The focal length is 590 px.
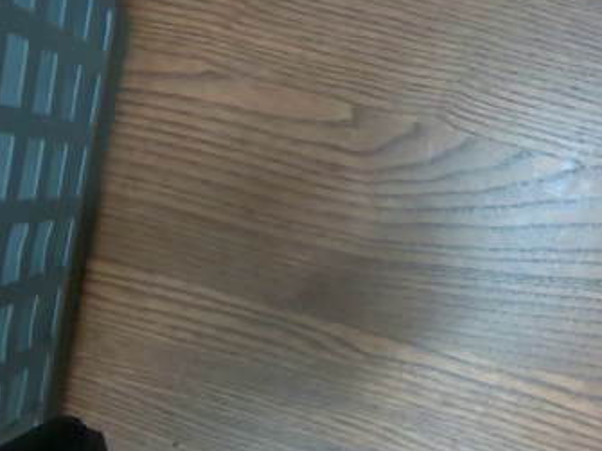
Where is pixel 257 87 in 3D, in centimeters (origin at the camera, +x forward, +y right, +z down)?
(34.0, -2.3, -7.8)

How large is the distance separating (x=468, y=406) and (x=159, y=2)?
0.956 feet

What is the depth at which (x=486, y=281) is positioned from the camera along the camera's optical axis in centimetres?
32.1

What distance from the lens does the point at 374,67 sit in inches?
12.90

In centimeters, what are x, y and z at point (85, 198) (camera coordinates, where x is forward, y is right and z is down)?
(33.5, -11.6, -1.4)

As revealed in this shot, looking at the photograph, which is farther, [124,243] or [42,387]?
[124,243]

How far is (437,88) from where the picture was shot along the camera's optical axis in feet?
1.056

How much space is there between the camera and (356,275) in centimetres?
33.4

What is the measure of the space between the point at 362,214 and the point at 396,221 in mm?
20

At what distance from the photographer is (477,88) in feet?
1.044

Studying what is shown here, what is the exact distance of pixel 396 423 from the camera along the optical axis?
333 mm

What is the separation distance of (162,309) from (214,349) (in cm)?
3.8

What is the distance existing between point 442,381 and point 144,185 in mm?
207

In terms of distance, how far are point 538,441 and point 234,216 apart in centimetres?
21.9

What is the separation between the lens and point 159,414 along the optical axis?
0.357 meters

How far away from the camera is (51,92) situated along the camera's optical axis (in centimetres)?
27.4

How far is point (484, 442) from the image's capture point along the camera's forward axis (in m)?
0.324

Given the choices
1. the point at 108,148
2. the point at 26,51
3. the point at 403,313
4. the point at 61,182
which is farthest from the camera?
the point at 108,148

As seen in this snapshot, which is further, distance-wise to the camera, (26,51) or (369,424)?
(369,424)

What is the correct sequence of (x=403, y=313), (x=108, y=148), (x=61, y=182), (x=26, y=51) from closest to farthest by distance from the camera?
(x=26, y=51) < (x=61, y=182) < (x=403, y=313) < (x=108, y=148)

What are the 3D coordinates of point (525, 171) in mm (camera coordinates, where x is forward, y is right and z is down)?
(315, 126, -30)

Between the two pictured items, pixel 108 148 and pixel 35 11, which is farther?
pixel 108 148
